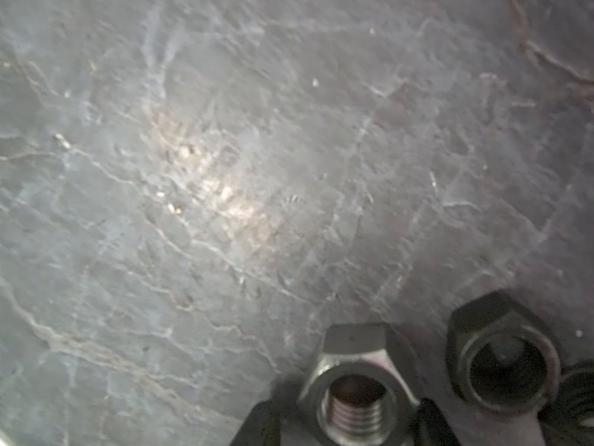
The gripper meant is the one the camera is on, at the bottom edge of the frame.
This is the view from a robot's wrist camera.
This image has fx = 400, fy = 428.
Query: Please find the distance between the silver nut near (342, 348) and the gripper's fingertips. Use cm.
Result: roughly 2.2 centimetres
